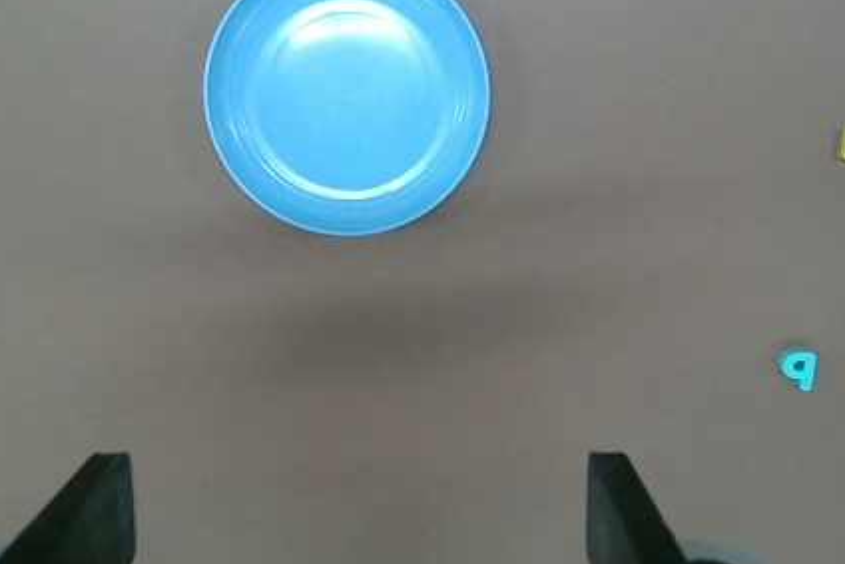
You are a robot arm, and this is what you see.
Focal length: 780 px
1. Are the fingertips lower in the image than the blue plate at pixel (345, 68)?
yes
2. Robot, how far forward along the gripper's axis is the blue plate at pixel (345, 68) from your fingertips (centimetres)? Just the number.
40
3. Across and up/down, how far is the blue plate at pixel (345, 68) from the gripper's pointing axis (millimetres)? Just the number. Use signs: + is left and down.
[37, -106]
